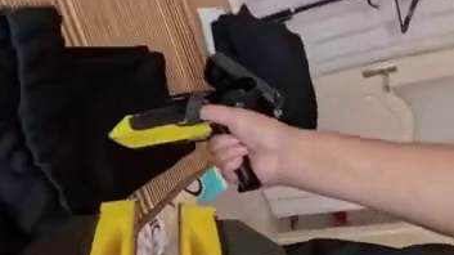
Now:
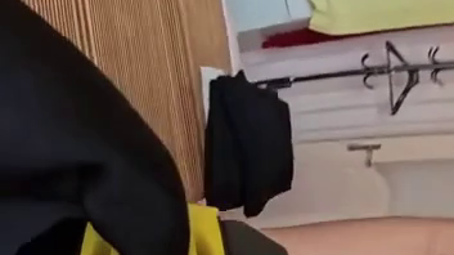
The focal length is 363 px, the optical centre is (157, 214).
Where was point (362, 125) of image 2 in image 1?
[374, 48]
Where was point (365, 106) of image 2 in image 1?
[374, 27]
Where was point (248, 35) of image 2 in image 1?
out of view
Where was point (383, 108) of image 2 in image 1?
[393, 27]
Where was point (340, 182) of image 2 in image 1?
[361, 112]
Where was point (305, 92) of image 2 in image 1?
[310, 21]
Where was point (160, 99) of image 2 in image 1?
[160, 52]
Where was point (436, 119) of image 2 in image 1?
[449, 32]
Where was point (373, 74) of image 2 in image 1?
out of view
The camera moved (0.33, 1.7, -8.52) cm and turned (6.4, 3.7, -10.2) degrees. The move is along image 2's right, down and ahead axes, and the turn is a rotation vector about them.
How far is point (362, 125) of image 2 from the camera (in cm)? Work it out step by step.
In image 1: (374, 48)
Lens distortion: too large to triangulate
Estimated depth ≈ 204.6 cm
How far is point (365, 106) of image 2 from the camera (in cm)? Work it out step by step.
In image 1: (374, 27)
Lens distortion: too large to triangulate
Estimated depth ≈ 199.6 cm
